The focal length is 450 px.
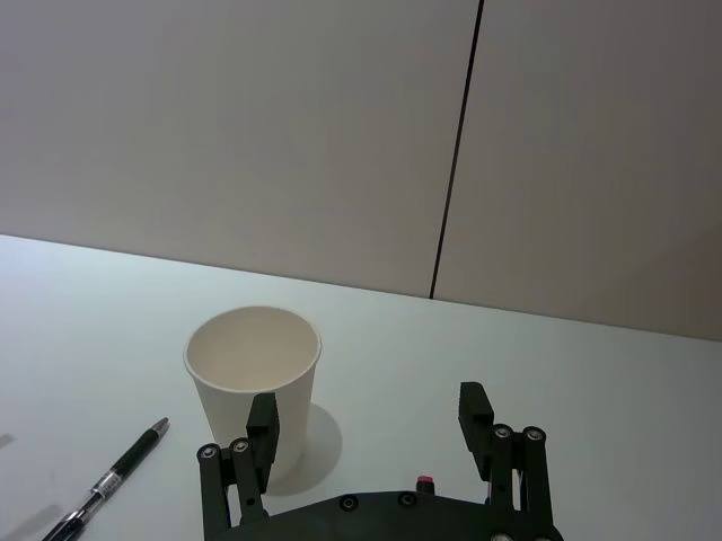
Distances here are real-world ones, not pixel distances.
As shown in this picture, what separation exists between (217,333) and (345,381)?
156 mm

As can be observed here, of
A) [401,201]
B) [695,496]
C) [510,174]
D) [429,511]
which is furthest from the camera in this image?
[401,201]

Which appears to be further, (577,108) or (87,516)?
(577,108)

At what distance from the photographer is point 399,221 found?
1.677 feet

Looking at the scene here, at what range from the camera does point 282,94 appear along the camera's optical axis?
0.459 m

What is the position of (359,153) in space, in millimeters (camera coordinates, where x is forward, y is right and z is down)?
(478, 1, -126)

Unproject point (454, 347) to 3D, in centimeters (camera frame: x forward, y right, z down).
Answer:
(48.4, 10.4, 8.4)

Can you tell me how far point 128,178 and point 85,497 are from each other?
373mm

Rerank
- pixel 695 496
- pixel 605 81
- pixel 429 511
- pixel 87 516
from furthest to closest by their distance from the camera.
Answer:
pixel 605 81
pixel 695 496
pixel 87 516
pixel 429 511

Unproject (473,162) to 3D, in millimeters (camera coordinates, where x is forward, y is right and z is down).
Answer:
(461, 119, -113)

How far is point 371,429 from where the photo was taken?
1.264ft

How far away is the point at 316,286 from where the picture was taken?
56.3cm

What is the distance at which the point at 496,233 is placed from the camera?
497mm

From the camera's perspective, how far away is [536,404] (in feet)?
1.389

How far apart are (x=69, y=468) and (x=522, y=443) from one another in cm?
34.8

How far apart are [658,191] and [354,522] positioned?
471mm

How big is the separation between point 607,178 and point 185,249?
50.3 centimetres

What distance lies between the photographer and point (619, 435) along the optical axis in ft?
1.309

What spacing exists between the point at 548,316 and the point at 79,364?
20.28 inches

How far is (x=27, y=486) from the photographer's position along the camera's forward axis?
32.3 centimetres

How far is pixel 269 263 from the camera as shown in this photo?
22.60 inches

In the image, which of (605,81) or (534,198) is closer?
(605,81)

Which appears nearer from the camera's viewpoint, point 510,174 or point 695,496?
point 695,496
